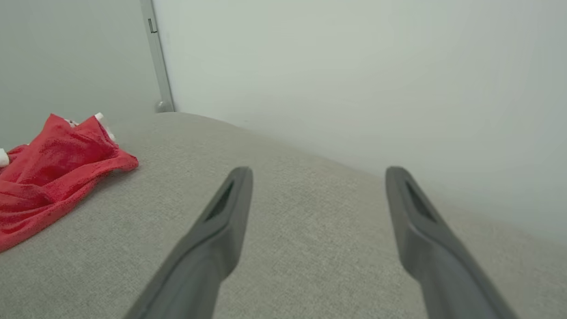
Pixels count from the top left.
Tell me if point (416, 101) is beyond 0.3 m from the camera. (Y/N)
Y

Which one's further back, point (35, 272) or point (468, 197)? Tell me briefly.
Between point (35, 272) and point (468, 197), the object deeper in the scene is point (468, 197).

Looking at this photo, what's the depth of point (190, 30) in meters? A rough figure will do. Tell me briefly.
Seen from the camera, point (190, 30) lies at a depth of 0.83 m.

I want to know how far point (391, 104) is from the camera. (in meters) A rough figure will do. Tell me briefly.
Along the camera's viewing axis, point (391, 104) is 0.56 m out.

Determine whether point (489, 54) or point (382, 257) is closer to the camera. Tell me briefly.
Between point (489, 54) and point (382, 257), the one closer to the camera is point (382, 257).

Can you measure point (416, 101) to point (468, 197) in meters? A rough figure will do. Tell me briefly.
The Euclidean distance from point (416, 101) to point (468, 197) measures 0.18 m.

Please estimate how far point (382, 257) lies from point (489, 54). (in meters) A rough figure will do. Tell me briefly.
The estimated distance from point (489, 54) to point (382, 257) is 0.34 m.

Checking: how far is point (35, 272) from point (391, 104) in meters? A rough figure will do. Tell me briefly.
A straight line from point (35, 272) to point (391, 104) would be 0.52 m long.

